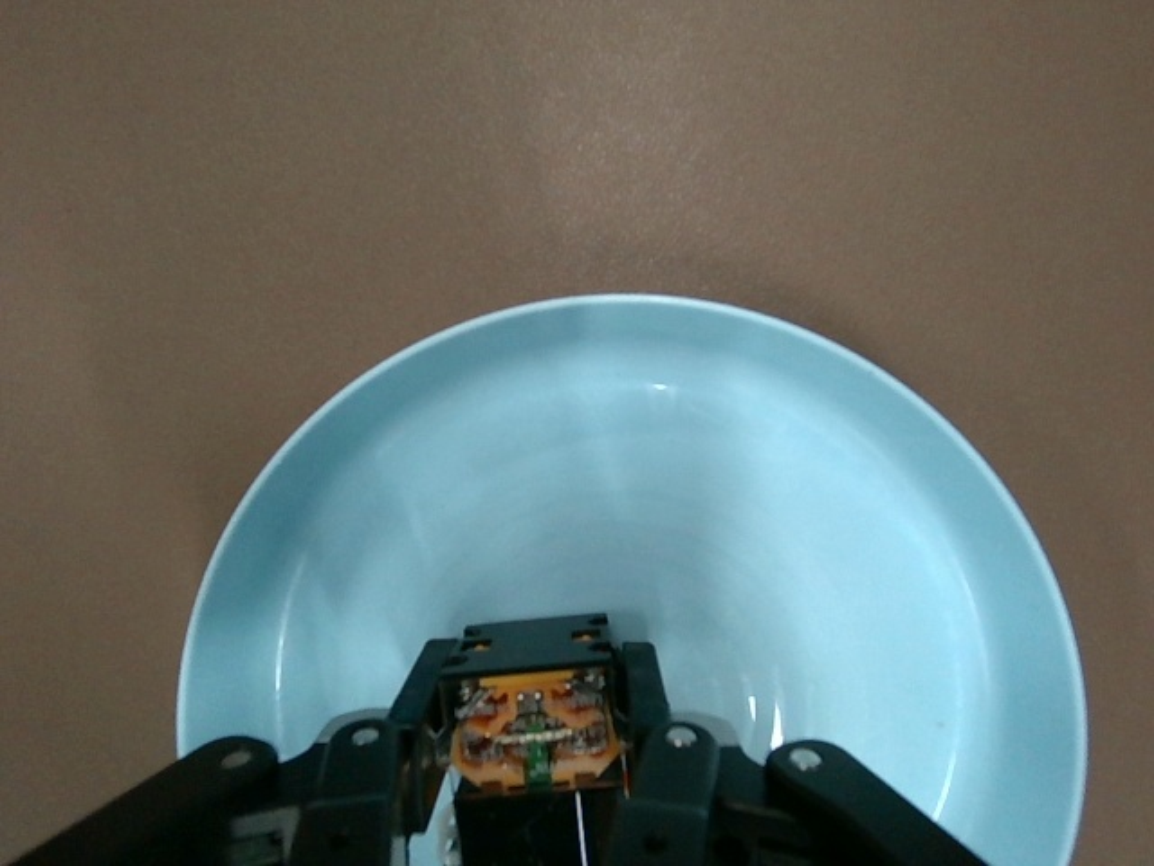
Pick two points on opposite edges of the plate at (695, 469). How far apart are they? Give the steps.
Physical size ≈ 16.8 cm
Edges: (243, 499), (1066, 611)
Apparent size = √((1066 - 243)² + (611 - 499)²) = 831 px
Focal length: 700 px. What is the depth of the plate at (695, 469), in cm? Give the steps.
Distance from the camera = focal length × physical size / apparent size = 700 × 16.8 / 831 = 14.2 cm
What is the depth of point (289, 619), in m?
0.157
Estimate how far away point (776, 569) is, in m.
0.155
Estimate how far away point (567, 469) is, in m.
0.155
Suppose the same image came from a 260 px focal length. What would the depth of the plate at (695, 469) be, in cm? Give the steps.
Distance from the camera = focal length × physical size / apparent size = 260 × 16.8 / 831 = 5.3 cm
